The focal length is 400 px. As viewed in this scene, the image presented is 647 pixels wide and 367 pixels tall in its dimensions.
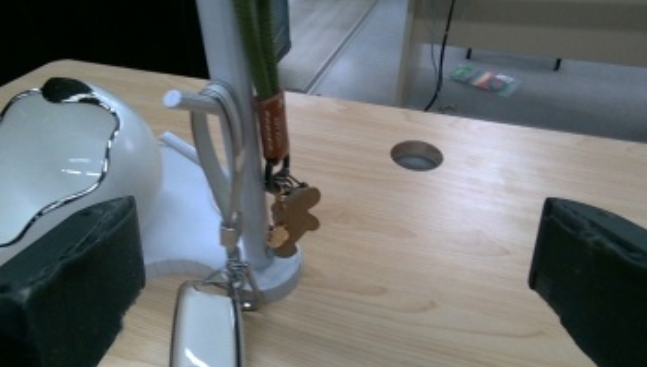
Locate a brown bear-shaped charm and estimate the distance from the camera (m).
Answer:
[295,216], 0.252 m

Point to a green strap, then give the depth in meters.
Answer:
(258, 30), 0.174 meters

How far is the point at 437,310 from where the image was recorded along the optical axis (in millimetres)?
263

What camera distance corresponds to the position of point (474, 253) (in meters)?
0.30

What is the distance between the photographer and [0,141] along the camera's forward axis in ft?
0.90

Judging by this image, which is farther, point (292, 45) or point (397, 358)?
point (292, 45)

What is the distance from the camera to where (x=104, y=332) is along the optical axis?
0.234 ft

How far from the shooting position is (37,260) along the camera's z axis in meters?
0.06

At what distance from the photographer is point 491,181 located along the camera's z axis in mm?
363

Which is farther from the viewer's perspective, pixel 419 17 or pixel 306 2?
pixel 306 2

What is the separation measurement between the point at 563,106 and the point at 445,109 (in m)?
0.50

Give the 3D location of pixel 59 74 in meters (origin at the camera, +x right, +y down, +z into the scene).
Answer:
(-0.370, -0.153, 0.542)

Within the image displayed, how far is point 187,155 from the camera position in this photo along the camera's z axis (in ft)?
0.74

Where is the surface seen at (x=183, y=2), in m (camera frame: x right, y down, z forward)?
(-0.445, -0.573, 1.250)

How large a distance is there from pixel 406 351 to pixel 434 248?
0.09m

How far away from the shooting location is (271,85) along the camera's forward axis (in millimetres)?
196

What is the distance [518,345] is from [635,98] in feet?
6.60

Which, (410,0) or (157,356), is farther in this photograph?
(410,0)

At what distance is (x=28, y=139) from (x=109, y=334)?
0.28 meters

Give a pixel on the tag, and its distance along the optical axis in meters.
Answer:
(207,342), 0.229 meters
